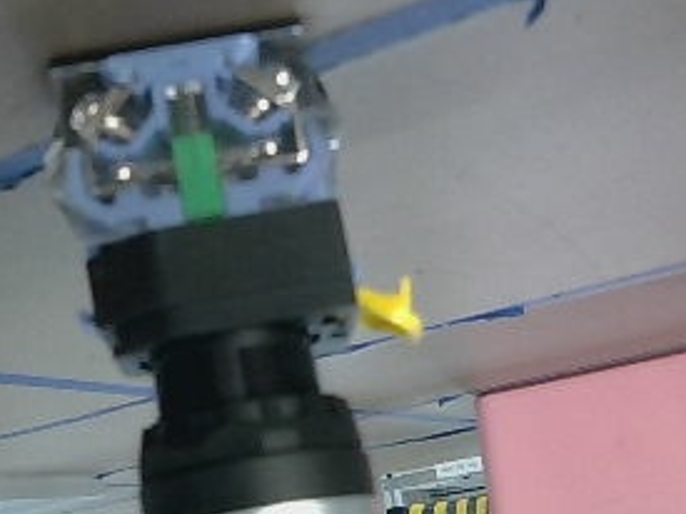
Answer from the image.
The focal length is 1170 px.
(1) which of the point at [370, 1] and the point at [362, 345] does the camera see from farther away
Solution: The point at [362, 345], by depth.
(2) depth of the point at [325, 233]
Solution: About 14.6cm from the camera.
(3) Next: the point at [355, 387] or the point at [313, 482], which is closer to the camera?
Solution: It's the point at [313, 482].
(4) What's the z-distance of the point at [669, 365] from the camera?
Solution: 61.6cm from the camera.
